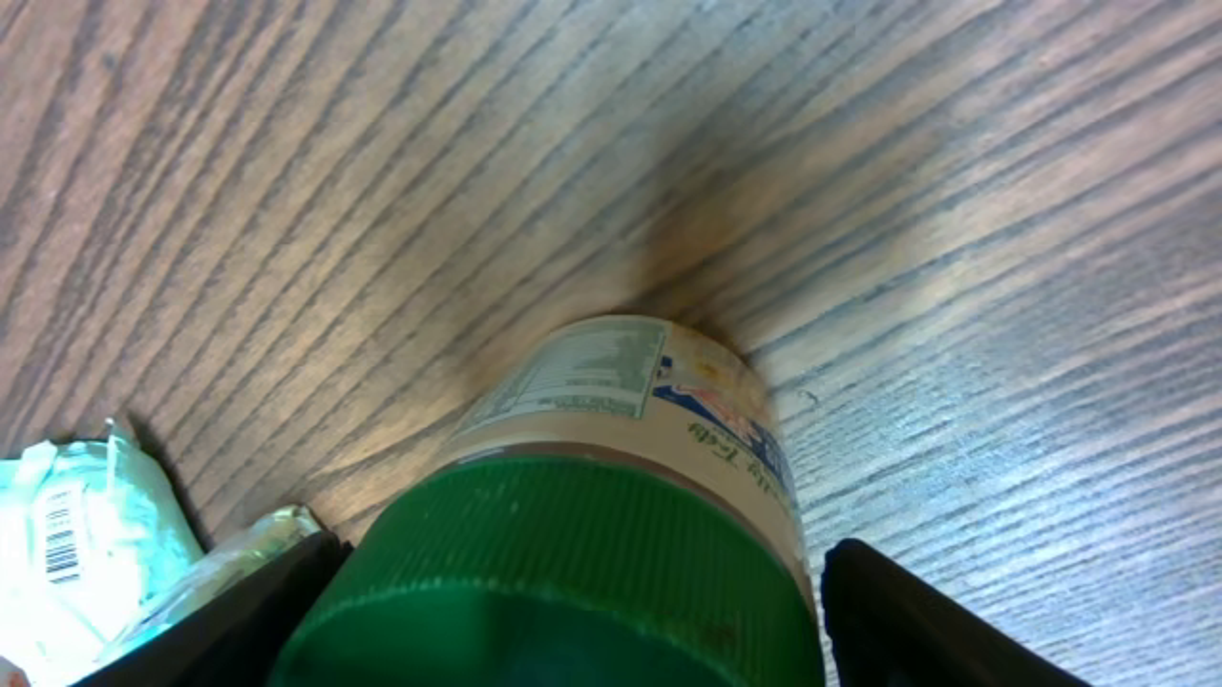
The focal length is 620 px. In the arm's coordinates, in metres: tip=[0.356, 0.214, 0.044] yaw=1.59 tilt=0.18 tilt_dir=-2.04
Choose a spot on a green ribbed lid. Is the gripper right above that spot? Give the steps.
Green ribbed lid: at (548, 571)
Spot straight below the gripper: (641, 418)
Gap right in the image ≈ -0.001 m
Gap up in the image ≈ 0.023 m (measured in the arm's xy plane; from this camera angle, the point appears below the landing spot)
Image right, in the arm's axes = (cos(yaw), sin(yaw)) = (cos(1.59), sin(1.59)) = (-0.019, 1.000)
Image up, in the arm's axes = (-sin(yaw), cos(yaw)) = (-1.000, -0.019)
Move = gap right × image right + gap up × image up = -0.001 × (-0.019, 1.000) + 0.023 × (-1.000, -0.019) = (-0.023, -0.001) m
Goal = tip + move = (0.356, 0.214) + (-0.023, -0.001) = (0.333, 0.213) m
Length of the move = √((-0.023)² + (-0.001)²) = 0.023 m
Lined up (within 0.02 m)? 0.023 ≥ 0.02, so no
